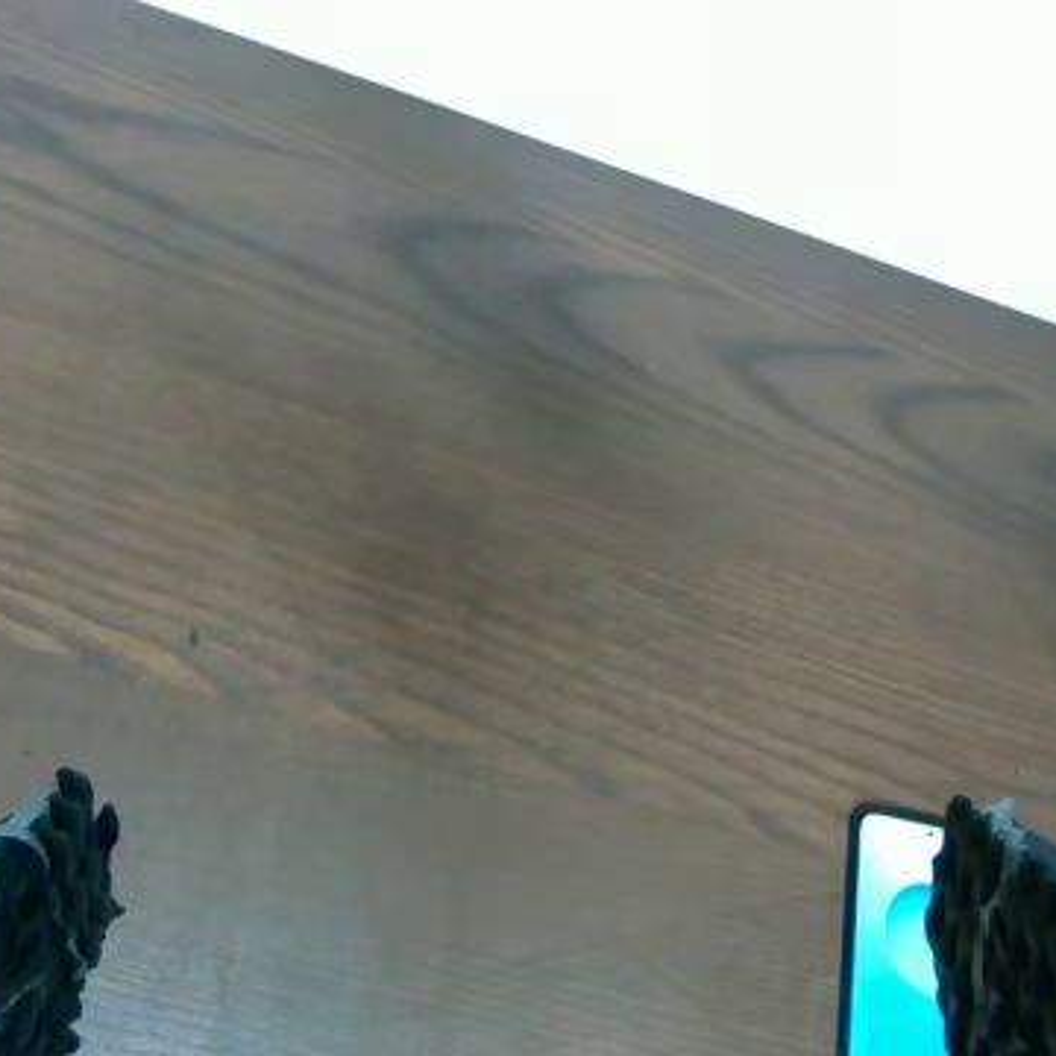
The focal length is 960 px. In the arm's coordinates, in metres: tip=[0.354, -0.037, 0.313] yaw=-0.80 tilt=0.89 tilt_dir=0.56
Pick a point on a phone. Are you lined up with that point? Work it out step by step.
Phone: at (890, 981)
Going straight down, the gripper lands at: (330, 918)
Offset right in the image ≈ 0.244 m
Offset up in the image ≈ -0.024 m
Image right, in the arm's axes = (cos(yaw), sin(yaw)) = (cos(-0.80), sin(-0.80)) = (0.697, -0.717)
Image up, in the arm's axes = (-sin(yaw), cos(yaw)) = (0.717, 0.697)
Move = offset right * image right + offset up * image up = 0.244 * (0.697, -0.717) + (-0.024) * (0.717, 0.697) = (0.153, -0.192) m
Target = tip + move = (0.354, -0.037) + (0.153, -0.192) = (0.507, -0.229) m
Distance to move = sqrt(0.153^2 + (-0.192)^2) = 0.246 m
Lined up (within 0.02 m)? 0.246 >= 0.02, so no
